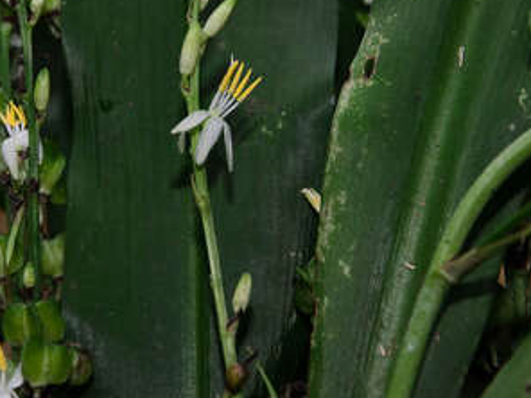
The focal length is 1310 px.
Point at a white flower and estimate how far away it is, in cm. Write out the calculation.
Position in the image: (219, 113)
Edge pixels: (194, 162), (243, 63)
Size in the image = sqrt((243 - 194)**2 + (162 - 63)**2) = 110 px
Physical size ~ 1.7 cm
Depth = focal length * physical size / size in the image = 1310 * 1.7 / 110 = 20.2 cm
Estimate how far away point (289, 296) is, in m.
0.215
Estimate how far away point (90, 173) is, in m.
0.218
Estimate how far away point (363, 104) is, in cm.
20.4
